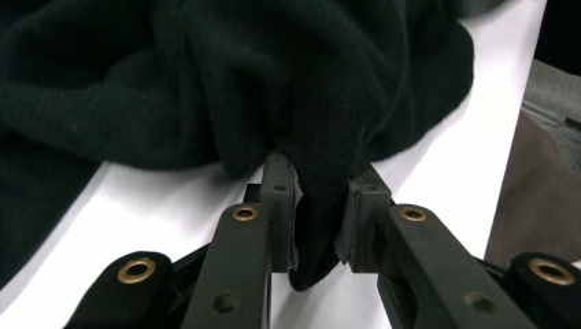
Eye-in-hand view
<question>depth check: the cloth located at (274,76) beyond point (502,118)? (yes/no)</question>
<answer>No.</answer>
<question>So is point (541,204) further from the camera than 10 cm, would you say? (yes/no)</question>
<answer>Yes.</answer>
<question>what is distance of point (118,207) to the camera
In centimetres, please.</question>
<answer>11.1 cm.</answer>
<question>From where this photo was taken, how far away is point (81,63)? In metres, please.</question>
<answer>0.121 m.</answer>
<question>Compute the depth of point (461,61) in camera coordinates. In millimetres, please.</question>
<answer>152 mm.</answer>
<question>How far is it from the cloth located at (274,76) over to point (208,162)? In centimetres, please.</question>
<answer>4.0 cm.</answer>
